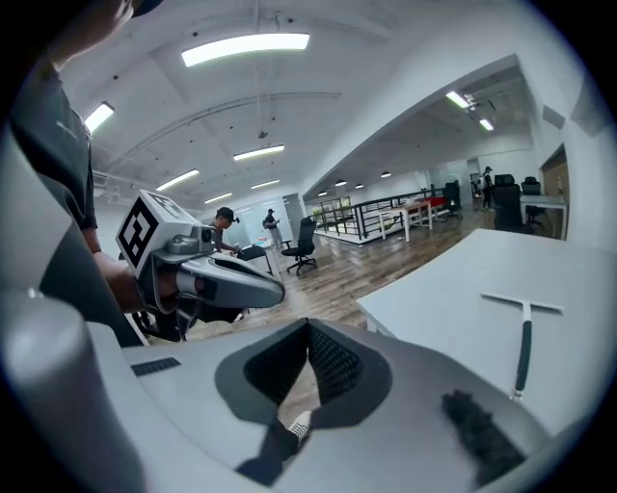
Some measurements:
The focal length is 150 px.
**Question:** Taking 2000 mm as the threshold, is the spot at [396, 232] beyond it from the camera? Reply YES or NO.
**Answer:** YES

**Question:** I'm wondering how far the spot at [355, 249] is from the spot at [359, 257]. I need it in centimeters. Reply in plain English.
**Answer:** In the real scene, the spot at [359, 257] and the spot at [355, 249] are separated by 53 cm, point to point.

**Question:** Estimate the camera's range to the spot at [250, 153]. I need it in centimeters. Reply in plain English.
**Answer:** From the viewpoint of this photo, the spot at [250, 153] is 293 cm away.

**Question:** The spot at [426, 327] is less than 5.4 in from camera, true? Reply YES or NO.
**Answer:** NO

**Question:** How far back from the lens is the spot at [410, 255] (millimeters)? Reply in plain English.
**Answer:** In this image, the depth of the spot at [410, 255] is roughly 2202 mm.

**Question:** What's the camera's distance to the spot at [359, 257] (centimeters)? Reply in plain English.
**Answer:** The camera is separated from the spot at [359, 257] by 278 cm.

